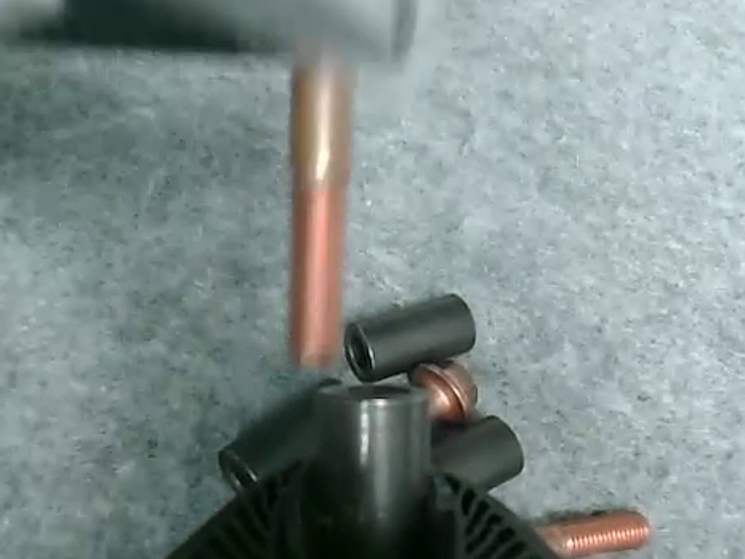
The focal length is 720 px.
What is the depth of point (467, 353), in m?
0.210
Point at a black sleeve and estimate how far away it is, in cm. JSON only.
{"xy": [367, 439], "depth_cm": 11.2}
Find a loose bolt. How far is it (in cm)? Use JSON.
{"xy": [587, 532], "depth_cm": 18.1}
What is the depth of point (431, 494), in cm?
11.9
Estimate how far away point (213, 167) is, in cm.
22.4
